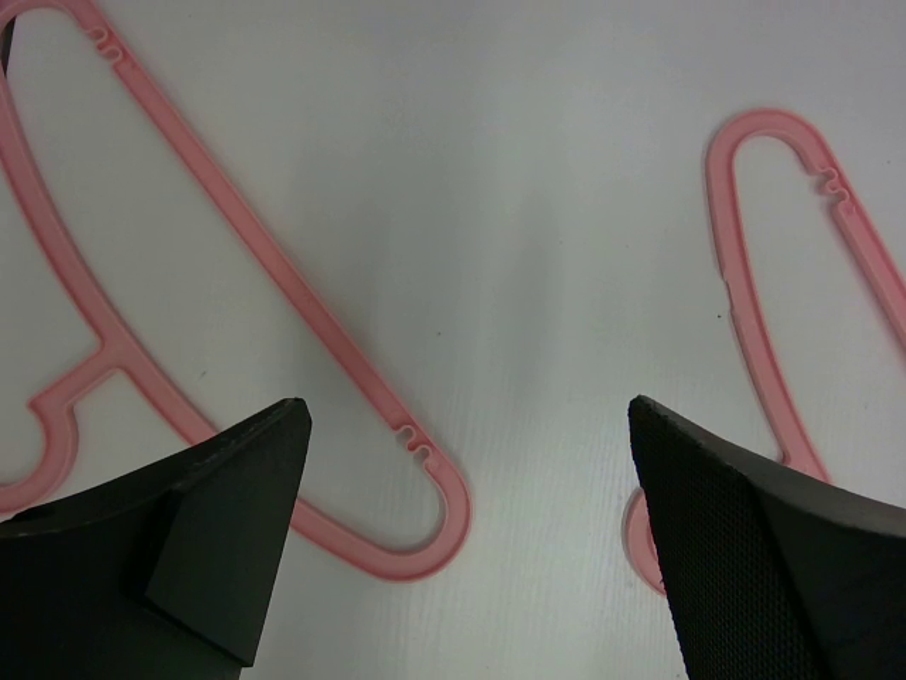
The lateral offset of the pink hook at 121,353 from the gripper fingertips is 19.5 centimetres left.
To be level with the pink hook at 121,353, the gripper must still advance 11.2 centimetres.
